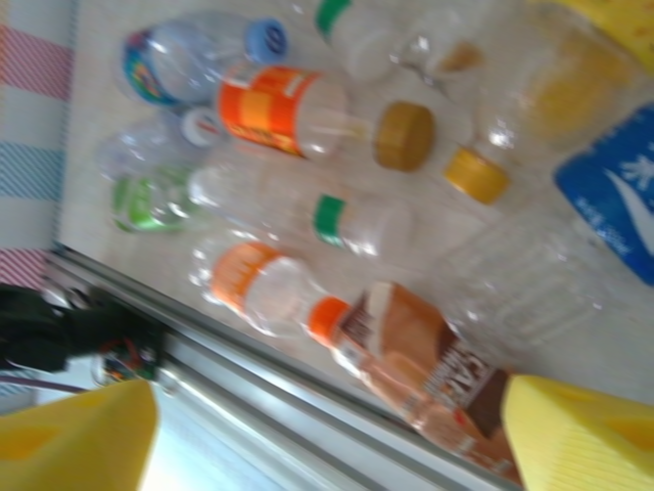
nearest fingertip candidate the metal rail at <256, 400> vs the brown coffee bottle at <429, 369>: brown coffee bottle
